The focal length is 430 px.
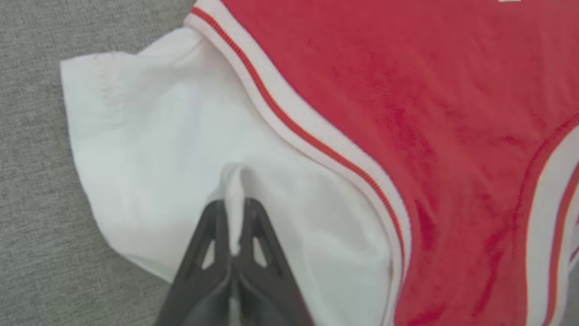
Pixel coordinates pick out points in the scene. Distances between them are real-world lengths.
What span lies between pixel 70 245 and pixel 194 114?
0.06m

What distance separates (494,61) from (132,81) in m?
0.16

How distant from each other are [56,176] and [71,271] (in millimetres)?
31

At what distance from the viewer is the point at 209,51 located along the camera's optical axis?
156 mm

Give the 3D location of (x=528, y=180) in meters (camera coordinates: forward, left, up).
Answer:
(0.196, -0.099, -0.008)

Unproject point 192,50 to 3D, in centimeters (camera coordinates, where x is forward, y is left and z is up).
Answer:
(15.3, 3.5, 4.1)

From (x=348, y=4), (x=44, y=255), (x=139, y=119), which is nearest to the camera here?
(x=44, y=255)

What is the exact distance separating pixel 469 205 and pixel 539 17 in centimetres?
10.9

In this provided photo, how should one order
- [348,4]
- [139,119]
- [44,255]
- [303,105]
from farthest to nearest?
[348,4]
[303,105]
[139,119]
[44,255]

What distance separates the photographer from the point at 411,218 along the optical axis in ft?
0.55

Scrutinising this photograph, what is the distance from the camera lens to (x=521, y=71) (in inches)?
8.36

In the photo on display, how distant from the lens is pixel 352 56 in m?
0.18

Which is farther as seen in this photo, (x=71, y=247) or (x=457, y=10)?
(x=457, y=10)

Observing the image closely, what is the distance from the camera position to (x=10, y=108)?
12.6 cm

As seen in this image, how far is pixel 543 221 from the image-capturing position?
19.1 centimetres

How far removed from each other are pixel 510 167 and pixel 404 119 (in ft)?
0.17

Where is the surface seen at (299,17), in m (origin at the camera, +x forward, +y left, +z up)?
(0.174, -0.003, 0.057)

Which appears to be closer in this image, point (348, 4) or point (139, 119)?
point (139, 119)

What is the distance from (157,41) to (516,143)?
0.15m

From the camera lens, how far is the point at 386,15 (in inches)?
7.48

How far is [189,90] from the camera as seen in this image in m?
0.15

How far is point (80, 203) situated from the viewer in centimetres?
12.8

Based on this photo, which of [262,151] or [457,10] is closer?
[262,151]
